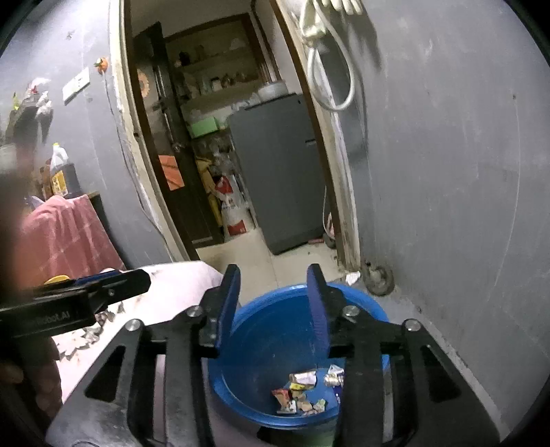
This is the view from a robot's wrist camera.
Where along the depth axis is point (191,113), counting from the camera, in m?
It's roughly 1.735 metres from the lens.
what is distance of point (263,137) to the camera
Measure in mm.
Depth: 1030 millimetres.
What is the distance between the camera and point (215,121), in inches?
Somewhere near 66.4 inches.
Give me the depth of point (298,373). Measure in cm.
42.0 centimetres or so.
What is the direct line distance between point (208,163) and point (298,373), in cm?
They're about 152.8 centimetres apart.
